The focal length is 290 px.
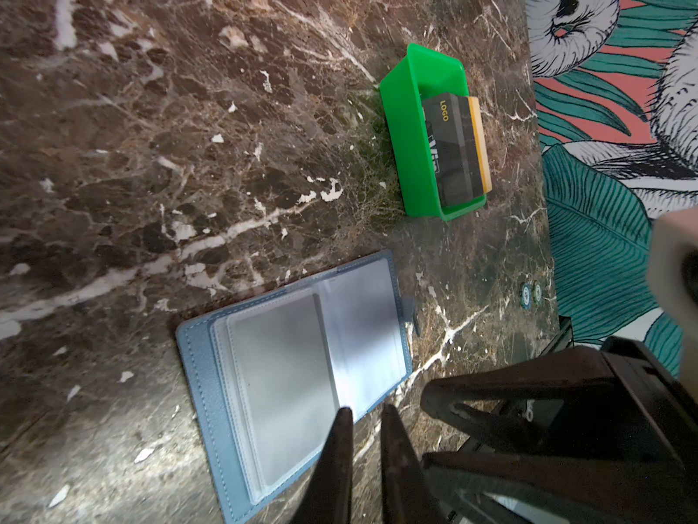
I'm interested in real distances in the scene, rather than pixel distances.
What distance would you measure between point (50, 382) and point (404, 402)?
0.22 meters

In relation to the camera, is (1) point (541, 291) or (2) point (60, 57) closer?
(2) point (60, 57)

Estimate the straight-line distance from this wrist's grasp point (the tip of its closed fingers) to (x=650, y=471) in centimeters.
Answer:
9.1

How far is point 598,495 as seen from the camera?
8.7 cm

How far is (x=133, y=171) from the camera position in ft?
0.45

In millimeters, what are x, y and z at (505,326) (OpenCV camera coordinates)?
(220, 84, 402)

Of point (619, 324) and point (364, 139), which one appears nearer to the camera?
point (364, 139)

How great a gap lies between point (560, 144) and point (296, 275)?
0.69 m

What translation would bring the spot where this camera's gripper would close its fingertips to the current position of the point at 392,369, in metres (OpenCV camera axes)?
(0.031, 0.032, 0.139)

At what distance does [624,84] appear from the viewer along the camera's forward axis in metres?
0.52

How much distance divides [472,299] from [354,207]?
0.659 feet

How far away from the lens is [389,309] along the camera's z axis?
9.21 inches

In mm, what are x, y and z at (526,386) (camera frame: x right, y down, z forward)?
(75, 49, 121)

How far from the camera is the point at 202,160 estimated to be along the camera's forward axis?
15.7 cm

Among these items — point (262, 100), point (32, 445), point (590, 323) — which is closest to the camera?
point (32, 445)

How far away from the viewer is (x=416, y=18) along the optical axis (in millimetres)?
295

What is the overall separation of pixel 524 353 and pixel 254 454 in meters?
0.43

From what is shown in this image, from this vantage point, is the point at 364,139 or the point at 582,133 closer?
the point at 364,139

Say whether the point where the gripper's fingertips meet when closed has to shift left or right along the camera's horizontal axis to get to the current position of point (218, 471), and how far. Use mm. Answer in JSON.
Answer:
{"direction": "left", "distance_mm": 68}

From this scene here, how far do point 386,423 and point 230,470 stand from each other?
0.11 metres

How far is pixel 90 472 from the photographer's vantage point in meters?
0.12

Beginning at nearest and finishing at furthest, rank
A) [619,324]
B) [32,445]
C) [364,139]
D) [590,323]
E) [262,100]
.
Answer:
[32,445]
[262,100]
[364,139]
[619,324]
[590,323]

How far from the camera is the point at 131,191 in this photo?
0.14 m

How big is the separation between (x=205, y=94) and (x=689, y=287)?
21.8cm

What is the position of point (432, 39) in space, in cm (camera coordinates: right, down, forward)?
(9.4, -23.1, 31.4)

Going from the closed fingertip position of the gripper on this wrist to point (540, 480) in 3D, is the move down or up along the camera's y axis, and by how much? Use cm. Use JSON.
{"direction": "down", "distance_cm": 1.8}

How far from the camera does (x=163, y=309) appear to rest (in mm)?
143
